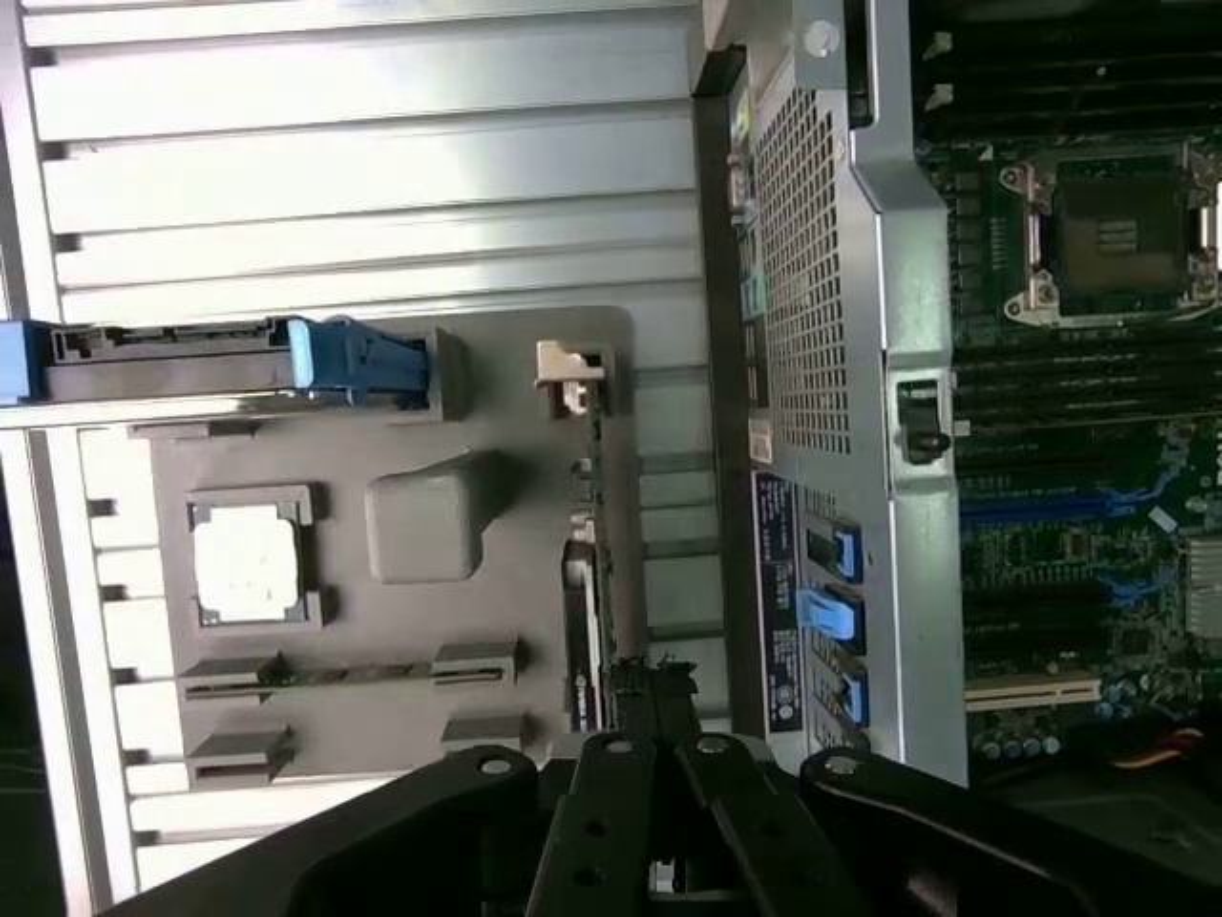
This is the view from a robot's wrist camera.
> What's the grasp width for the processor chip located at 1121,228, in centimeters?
5.8
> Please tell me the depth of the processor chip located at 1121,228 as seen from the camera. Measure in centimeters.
32.2
